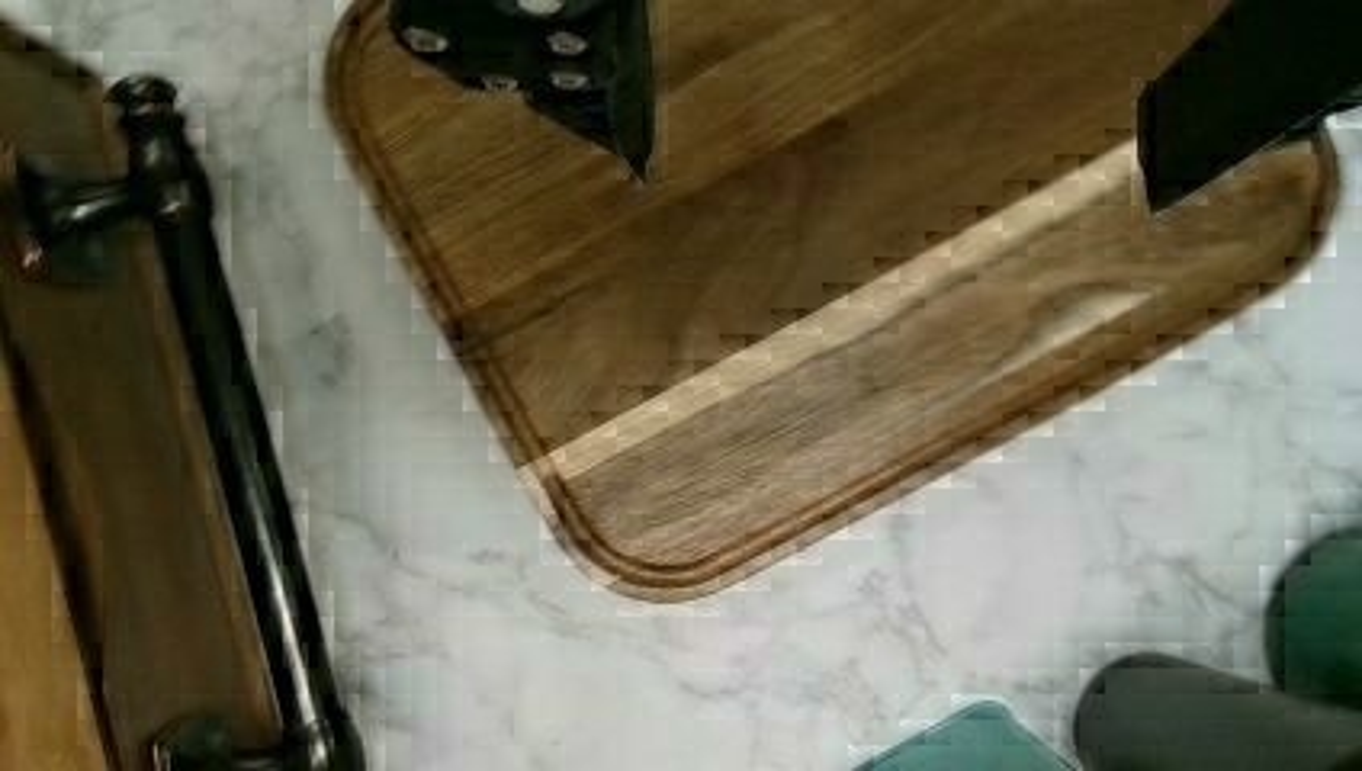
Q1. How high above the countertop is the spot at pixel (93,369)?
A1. Roughly 0.073 meters

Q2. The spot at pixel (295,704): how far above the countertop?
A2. Roughly 0.082 meters

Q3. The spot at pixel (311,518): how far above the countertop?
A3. Roughly 0.000 meters

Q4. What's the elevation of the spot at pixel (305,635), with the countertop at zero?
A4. Roughly 0.079 meters

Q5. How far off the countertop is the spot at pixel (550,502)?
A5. Roughly 0.016 meters

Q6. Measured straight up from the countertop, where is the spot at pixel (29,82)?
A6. Roughly 0.063 meters

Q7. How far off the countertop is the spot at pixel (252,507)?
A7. Roughly 0.082 meters

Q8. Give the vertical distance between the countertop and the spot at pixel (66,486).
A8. Roughly 0.108 meters

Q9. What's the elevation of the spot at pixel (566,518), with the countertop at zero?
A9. Roughly 0.015 meters

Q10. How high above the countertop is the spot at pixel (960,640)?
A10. Roughly 0.000 meters

